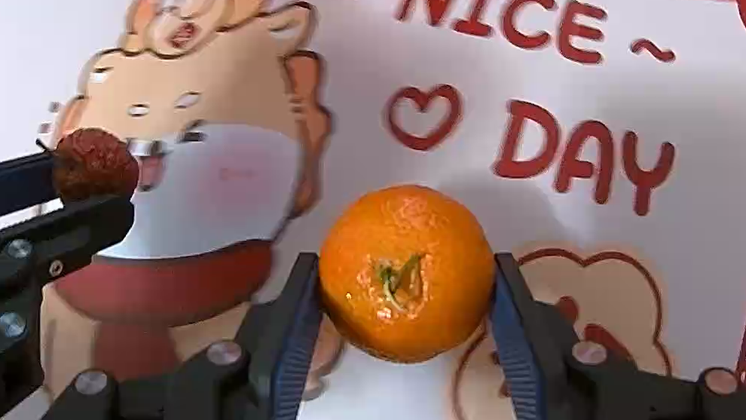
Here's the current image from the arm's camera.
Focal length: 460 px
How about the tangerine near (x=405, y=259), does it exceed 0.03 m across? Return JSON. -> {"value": true}
